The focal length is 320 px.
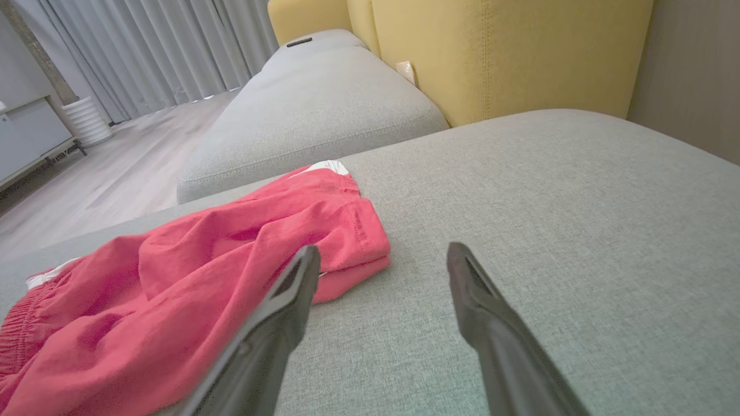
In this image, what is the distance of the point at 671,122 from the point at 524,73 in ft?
0.874

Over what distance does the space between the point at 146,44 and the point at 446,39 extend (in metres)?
3.698

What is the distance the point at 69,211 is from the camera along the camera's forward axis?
1585 mm

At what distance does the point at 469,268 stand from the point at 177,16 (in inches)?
157.41

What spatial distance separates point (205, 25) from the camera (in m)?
3.183

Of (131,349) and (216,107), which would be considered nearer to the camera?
(131,349)

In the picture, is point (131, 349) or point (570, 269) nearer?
point (131, 349)

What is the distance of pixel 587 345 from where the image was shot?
14.9 cm

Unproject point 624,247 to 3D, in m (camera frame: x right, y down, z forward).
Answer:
(0.163, 0.025, 0.193)

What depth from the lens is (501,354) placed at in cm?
6.7

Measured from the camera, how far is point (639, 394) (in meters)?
0.128

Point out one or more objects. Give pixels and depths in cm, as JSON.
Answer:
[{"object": "yellow backrest", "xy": [500, 37], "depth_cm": 47.9}]

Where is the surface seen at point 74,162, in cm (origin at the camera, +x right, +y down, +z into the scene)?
(-233.6, -36.3, 250.2)

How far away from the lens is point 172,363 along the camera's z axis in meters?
0.165

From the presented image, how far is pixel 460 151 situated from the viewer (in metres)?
0.351

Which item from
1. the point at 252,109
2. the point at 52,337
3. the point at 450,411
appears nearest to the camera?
the point at 450,411

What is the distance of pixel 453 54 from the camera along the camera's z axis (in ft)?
1.854

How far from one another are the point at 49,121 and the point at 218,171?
108.55 inches
